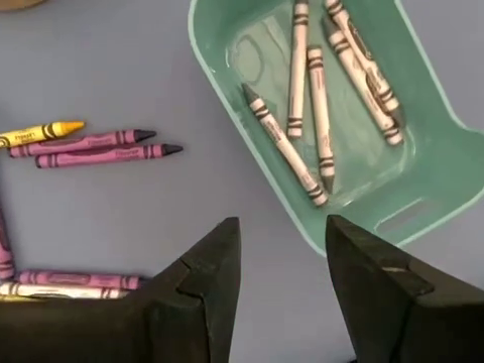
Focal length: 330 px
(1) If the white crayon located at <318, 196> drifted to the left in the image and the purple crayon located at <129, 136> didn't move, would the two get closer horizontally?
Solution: yes
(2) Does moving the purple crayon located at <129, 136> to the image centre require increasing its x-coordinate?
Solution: yes
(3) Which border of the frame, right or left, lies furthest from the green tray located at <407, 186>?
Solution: left
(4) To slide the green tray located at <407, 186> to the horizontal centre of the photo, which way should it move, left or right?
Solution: left
